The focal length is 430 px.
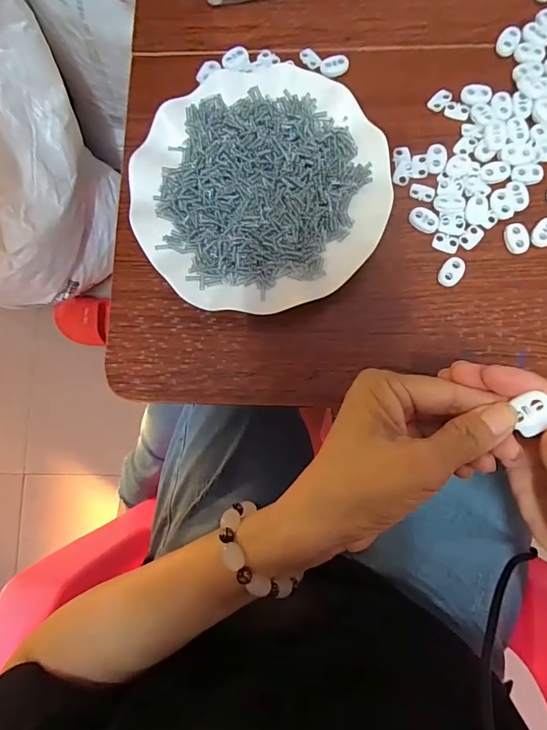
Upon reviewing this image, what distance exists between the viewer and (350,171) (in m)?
0.313

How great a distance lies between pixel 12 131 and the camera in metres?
0.595

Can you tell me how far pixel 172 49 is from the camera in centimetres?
35.9

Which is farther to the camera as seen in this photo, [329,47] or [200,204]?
[329,47]

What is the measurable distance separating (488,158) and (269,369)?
0.228 m

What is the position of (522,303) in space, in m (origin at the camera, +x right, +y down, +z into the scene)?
(0.181, -0.044, 0.311)

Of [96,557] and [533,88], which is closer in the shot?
[533,88]

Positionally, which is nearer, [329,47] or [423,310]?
[423,310]

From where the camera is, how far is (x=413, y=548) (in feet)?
1.327

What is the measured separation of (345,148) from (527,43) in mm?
171

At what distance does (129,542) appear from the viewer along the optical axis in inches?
17.80

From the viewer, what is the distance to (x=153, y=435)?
60.2 cm

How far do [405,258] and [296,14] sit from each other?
23.2cm

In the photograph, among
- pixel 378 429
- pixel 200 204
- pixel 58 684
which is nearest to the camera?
pixel 378 429

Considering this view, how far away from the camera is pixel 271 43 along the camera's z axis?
35.3 cm

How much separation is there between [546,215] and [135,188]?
30.4 cm

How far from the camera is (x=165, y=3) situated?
36.3 centimetres

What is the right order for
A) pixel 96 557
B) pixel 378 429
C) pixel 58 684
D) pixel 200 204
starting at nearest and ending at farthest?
pixel 378 429, pixel 58 684, pixel 200 204, pixel 96 557

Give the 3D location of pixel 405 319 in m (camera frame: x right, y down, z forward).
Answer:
(0.097, -0.033, 0.316)

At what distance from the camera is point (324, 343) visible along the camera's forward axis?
0.312 meters

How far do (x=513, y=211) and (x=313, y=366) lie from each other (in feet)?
0.608

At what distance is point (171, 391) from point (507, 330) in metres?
0.249

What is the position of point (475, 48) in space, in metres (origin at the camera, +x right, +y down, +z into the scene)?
(0.161, -0.252, 0.341)
